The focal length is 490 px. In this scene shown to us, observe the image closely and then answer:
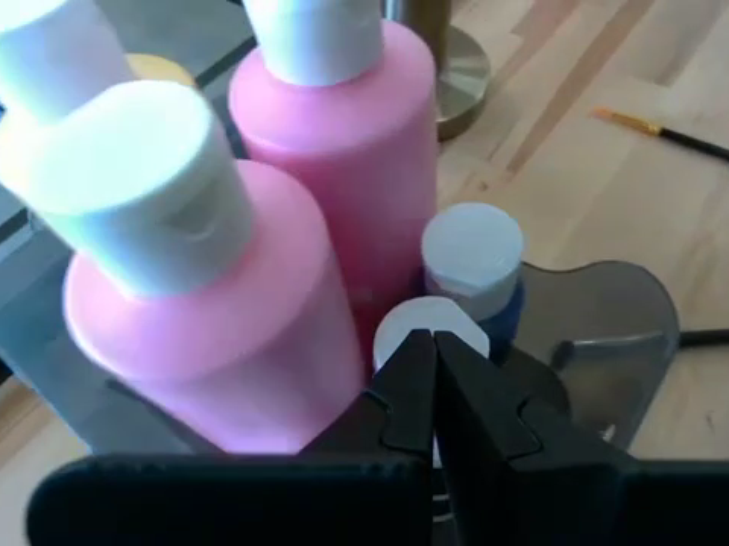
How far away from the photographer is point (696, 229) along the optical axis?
9.28 inches

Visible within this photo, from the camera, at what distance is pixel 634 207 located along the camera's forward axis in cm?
24.8

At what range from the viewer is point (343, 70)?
0.324 ft

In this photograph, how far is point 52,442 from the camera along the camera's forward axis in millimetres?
226

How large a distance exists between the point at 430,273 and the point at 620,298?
0.208 feet

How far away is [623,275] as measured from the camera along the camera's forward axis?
145mm

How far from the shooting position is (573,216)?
0.820ft

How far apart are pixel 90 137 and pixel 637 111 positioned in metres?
0.30

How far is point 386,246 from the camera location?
0.13 metres

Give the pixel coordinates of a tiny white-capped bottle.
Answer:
(400,322)

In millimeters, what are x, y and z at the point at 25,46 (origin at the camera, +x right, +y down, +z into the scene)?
(-62, -41, 92)

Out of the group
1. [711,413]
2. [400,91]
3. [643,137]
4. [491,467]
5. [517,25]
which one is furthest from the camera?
[517,25]

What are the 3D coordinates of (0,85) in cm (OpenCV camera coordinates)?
(-7.0, -3.6, 9.8)

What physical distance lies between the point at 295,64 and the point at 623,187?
21.9cm

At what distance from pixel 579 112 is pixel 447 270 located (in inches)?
8.64

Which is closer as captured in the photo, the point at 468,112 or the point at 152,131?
the point at 152,131

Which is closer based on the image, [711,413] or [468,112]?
[711,413]

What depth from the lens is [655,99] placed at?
0.940ft
